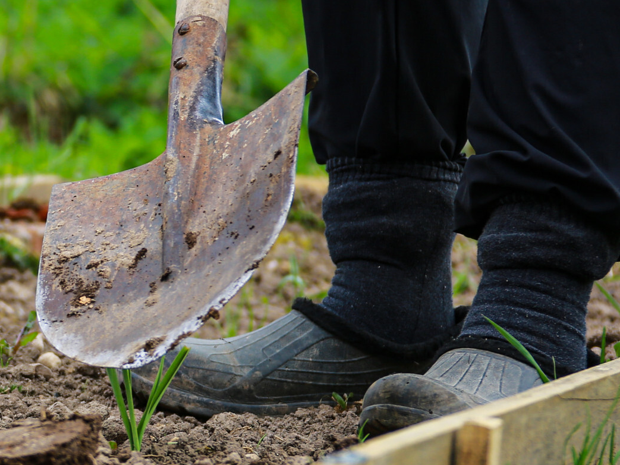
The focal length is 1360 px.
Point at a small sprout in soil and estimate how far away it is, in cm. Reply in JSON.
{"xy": [153, 397], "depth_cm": 104.4}
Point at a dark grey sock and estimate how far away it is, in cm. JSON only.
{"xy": [391, 250], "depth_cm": 121.6}
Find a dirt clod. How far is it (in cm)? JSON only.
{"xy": [31, 458], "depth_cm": 90.5}
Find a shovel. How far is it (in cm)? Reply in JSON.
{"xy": [174, 200], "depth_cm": 108.1}
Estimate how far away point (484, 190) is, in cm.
104.9
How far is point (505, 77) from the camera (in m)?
1.037
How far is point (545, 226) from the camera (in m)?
1.027
